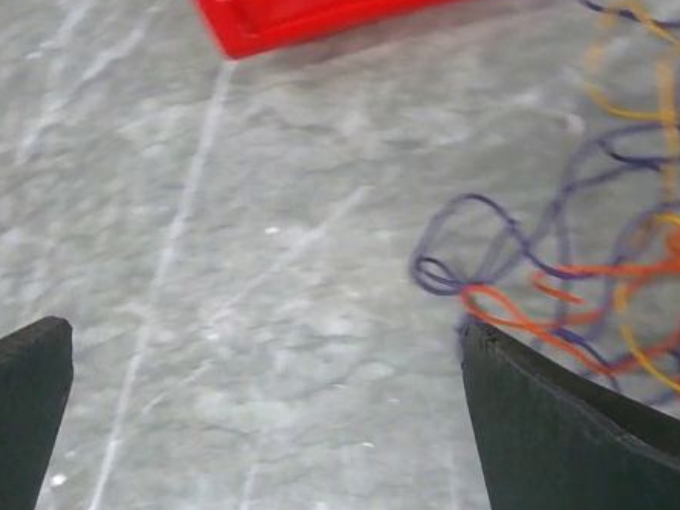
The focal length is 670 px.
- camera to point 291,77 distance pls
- approximately 296 mm
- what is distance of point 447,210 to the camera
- approximately 268 mm
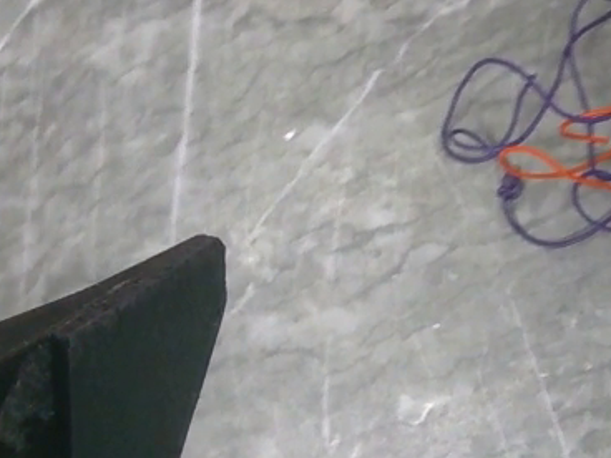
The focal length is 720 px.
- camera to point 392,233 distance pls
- approximately 295 mm
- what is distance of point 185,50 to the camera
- approximately 322 mm
